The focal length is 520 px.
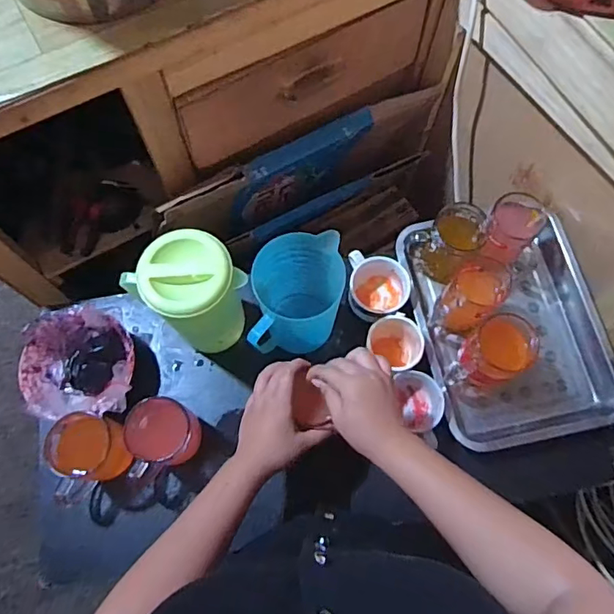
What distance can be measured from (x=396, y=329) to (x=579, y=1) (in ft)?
1.494

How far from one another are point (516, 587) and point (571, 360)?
1.424ft

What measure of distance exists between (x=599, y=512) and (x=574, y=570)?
2.557 feet

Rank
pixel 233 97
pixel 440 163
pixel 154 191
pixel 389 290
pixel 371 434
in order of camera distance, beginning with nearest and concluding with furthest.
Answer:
pixel 371 434
pixel 233 97
pixel 389 290
pixel 154 191
pixel 440 163

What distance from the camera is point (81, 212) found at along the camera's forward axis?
2.781 feet

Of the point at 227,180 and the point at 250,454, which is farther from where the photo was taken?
the point at 227,180

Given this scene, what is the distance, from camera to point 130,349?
72.9 centimetres

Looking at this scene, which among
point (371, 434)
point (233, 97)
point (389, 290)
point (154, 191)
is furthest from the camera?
point (154, 191)

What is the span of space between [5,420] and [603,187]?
61.52 inches

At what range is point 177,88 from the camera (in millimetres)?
664

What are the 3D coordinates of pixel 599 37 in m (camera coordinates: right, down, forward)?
(0.334, -0.308, 0.594)

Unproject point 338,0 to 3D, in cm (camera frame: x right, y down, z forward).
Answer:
(4.1, -39.2, 66.5)

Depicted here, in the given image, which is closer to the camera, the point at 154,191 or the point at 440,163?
the point at 154,191

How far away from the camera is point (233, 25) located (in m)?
0.623

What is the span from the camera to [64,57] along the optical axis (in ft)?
1.921

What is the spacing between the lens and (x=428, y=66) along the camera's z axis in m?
0.866

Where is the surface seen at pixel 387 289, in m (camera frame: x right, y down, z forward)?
(0.122, -0.026, 0.793)

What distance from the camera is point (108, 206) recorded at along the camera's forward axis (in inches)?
34.02

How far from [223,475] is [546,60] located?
647 millimetres

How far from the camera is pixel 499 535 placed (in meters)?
0.464

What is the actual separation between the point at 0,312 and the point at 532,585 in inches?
60.87

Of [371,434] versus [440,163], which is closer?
[371,434]

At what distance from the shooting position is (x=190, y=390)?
76.8 centimetres
